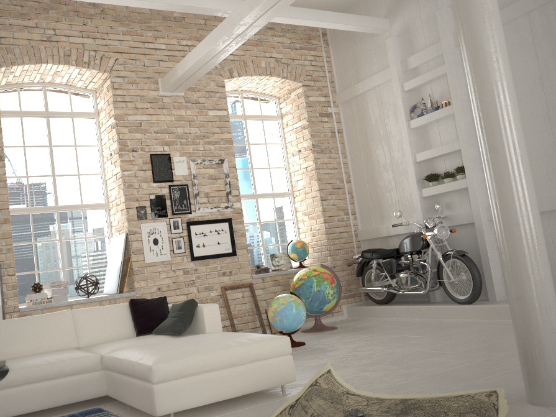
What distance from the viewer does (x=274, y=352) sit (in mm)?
4111

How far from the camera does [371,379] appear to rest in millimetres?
4376

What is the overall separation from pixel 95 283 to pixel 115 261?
492 mm

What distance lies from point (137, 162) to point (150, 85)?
44.0 inches

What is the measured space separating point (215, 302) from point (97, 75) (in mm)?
3434

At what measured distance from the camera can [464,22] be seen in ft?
11.6

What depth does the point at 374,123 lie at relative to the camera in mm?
8774

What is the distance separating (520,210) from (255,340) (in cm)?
194

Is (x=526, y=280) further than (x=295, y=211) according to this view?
No

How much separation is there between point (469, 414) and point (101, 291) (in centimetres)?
531

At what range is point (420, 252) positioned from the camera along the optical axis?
774cm

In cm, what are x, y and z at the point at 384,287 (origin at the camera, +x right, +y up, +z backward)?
(147, -112, -813)

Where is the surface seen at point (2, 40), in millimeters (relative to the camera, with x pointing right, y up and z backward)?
(-3333, 2060, -6359)

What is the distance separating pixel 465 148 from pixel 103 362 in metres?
5.18

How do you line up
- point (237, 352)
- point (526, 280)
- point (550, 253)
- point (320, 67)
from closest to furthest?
point (526, 280) → point (237, 352) → point (550, 253) → point (320, 67)

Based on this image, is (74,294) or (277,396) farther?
(74,294)

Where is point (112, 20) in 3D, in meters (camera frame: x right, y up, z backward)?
(-2.21, 2.54, -7.25)

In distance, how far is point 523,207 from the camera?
11.1 ft

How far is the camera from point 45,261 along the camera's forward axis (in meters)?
6.88

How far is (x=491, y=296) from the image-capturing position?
7.20 meters

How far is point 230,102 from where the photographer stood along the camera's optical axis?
8.97 m

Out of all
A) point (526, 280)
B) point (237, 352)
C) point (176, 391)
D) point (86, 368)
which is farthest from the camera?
point (86, 368)

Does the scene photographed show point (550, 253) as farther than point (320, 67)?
No
